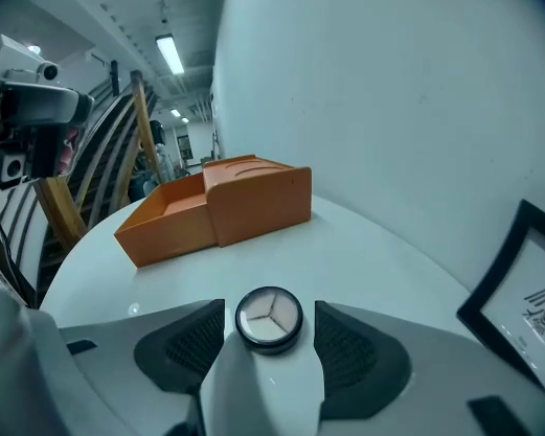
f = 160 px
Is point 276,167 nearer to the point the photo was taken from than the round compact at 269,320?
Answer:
No.
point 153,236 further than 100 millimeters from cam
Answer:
Yes.
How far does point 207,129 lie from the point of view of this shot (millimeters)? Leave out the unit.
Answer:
3735
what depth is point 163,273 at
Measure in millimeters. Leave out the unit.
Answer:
163
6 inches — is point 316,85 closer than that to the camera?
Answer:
No.
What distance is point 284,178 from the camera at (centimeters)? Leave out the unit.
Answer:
19.6
